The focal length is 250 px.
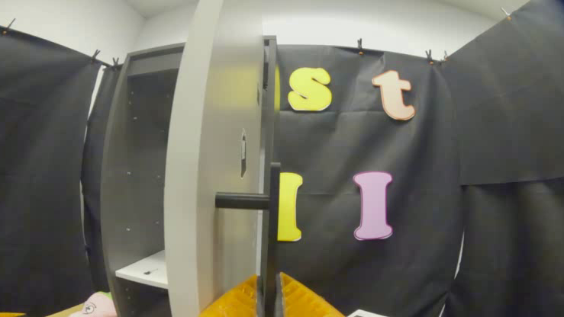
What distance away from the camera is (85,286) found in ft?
2.503

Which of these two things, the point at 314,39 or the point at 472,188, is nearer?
the point at 472,188

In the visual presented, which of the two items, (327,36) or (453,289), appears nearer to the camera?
(453,289)

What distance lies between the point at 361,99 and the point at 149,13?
1896mm

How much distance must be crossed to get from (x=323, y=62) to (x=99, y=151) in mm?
1207

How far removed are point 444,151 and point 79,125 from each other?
1828mm

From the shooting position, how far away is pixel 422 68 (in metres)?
1.133

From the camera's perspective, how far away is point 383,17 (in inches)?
48.16

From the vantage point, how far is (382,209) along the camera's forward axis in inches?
37.29

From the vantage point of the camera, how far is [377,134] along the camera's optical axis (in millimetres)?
1044

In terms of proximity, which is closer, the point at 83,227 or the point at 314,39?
the point at 83,227

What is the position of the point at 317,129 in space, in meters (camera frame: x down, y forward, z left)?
(-0.144, 1.062, -0.155)

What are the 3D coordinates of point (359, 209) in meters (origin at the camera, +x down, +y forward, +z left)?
(0.234, 0.956, -0.322)

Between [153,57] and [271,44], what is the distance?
235mm

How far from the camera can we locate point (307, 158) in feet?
3.380

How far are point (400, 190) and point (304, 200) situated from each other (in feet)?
1.408

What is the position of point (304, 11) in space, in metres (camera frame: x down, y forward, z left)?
(-1.048, 1.262, -0.157)

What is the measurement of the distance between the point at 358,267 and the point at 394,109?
0.835 metres

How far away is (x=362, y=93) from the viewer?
1109 mm

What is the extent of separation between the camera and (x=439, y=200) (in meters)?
0.943

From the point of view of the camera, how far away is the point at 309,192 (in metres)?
0.980
